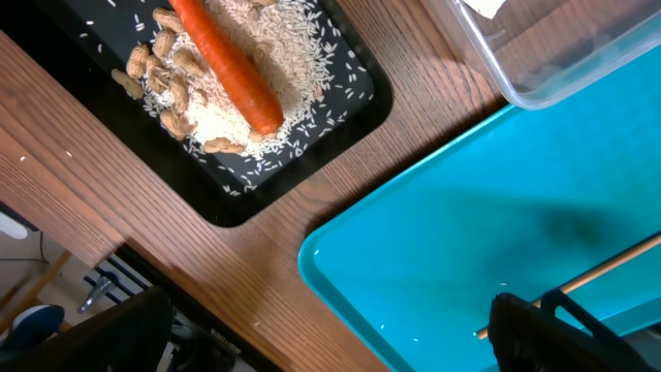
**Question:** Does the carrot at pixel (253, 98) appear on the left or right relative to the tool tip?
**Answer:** left

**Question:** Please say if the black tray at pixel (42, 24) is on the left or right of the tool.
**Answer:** left

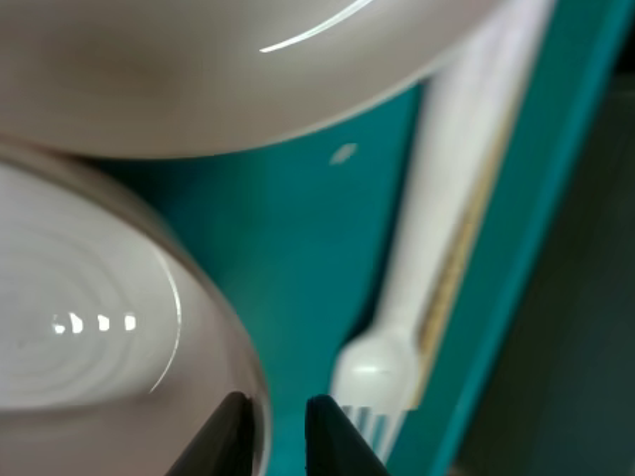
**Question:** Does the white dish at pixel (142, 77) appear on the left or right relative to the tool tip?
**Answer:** left

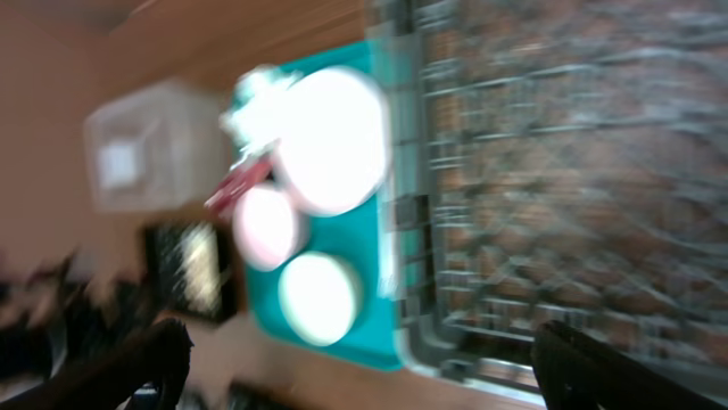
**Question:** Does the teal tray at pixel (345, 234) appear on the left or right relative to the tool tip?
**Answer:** left

